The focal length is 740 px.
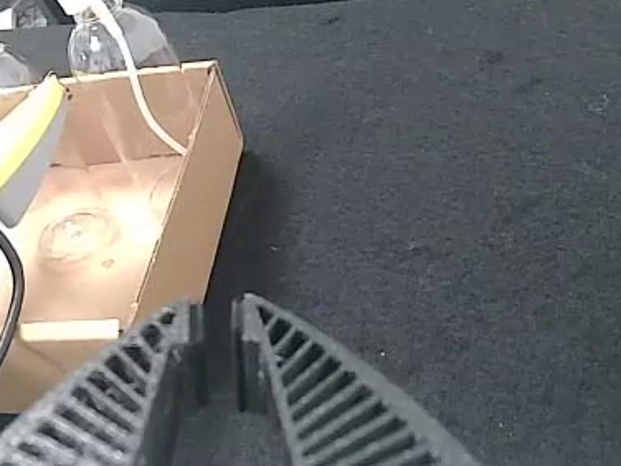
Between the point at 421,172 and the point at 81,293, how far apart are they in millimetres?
157

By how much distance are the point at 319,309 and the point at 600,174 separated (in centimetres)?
12.9

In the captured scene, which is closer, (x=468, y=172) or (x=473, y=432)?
(x=473, y=432)

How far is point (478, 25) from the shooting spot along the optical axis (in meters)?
0.40

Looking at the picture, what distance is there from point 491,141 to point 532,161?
0.02 metres

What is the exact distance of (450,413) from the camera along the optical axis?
0.806ft

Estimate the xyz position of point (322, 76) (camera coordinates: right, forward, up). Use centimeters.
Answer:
(0.7, 39.8, 8.4)

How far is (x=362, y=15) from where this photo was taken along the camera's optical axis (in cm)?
43.0

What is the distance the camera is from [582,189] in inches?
12.05

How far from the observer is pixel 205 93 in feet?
1.03

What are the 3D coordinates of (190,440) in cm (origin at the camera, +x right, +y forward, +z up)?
(-4.1, 25.6, -7.1)

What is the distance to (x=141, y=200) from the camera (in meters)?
0.34

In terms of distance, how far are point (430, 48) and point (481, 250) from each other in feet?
0.47

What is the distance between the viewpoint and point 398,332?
0.902ft

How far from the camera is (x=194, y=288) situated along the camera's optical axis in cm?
29.1

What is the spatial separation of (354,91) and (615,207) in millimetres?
145

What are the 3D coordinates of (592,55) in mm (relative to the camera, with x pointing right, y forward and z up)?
(136, 364, 86)

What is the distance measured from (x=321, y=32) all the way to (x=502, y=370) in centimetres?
24.4

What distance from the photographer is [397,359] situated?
0.27m

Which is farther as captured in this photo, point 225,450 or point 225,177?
point 225,177
